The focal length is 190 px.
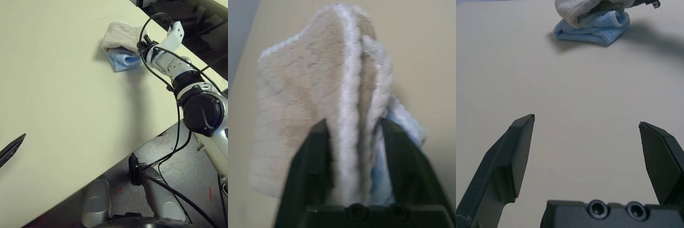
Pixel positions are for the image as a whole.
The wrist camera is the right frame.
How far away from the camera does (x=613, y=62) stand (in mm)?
352

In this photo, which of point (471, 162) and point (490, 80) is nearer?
point (471, 162)

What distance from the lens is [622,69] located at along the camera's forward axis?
334mm

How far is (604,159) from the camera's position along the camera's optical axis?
0.22 m

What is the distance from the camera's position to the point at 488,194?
0.07m

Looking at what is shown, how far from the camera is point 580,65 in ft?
1.19

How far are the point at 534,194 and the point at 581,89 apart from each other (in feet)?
0.59

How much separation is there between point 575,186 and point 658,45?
310 mm

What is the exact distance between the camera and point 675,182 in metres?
0.08

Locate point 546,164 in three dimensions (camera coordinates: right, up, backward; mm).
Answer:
(-30, -64, -236)

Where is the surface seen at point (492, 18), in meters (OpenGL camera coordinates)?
(-0.255, 0.316, -0.619)

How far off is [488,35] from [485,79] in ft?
0.70

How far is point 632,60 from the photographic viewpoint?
0.35 m

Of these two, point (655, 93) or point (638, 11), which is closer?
point (655, 93)

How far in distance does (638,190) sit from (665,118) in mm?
108

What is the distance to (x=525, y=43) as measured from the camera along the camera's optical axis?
1.511 feet

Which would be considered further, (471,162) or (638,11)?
(638,11)
